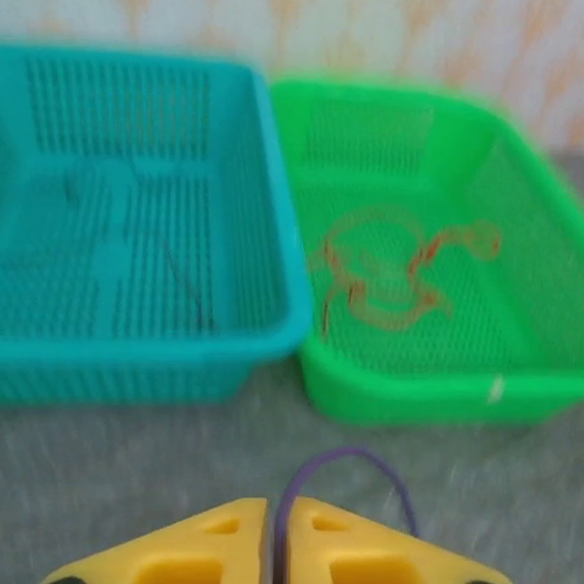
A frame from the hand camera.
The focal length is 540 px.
Q1. Does the part of the green basket at (522, 321) fall inside the right half of the frame?
A1. Yes

Q2. If the image were cropped to keep only x < width / 2, would the part of the green basket at (522, 321) be cut out?
A2. Yes

